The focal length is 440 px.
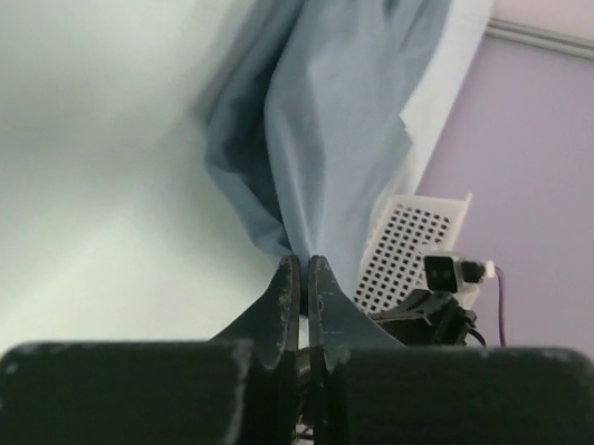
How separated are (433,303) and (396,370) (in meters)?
0.442

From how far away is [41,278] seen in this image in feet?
0.443

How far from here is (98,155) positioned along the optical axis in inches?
5.32

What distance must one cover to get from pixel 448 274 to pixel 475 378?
0.463m

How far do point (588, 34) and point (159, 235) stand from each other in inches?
37.98

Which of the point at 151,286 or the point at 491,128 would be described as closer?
the point at 151,286

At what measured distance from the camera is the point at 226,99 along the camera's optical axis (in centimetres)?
18.0

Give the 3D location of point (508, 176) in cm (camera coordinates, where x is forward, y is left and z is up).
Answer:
(85.8, -42.3, 9.3)

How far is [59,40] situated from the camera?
0.356 ft

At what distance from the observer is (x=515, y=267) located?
82.6 cm

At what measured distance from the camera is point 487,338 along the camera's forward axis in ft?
2.681

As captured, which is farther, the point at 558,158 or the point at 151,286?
the point at 558,158

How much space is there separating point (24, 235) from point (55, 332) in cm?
4.6

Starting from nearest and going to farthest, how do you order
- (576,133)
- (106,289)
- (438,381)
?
(438,381) → (106,289) → (576,133)

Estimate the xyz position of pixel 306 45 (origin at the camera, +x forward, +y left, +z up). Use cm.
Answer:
(20.4, -0.4, 8.4)

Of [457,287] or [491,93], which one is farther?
[491,93]

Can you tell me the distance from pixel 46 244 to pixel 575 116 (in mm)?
964

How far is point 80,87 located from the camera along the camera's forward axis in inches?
4.71

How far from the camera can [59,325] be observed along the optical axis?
152 mm

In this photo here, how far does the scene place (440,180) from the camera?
89.9cm

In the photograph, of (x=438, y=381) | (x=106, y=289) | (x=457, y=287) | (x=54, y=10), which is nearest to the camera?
(x=438, y=381)

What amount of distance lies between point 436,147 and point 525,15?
1.021 ft

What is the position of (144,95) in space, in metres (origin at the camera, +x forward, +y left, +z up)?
(0.142, 0.049, 0.041)
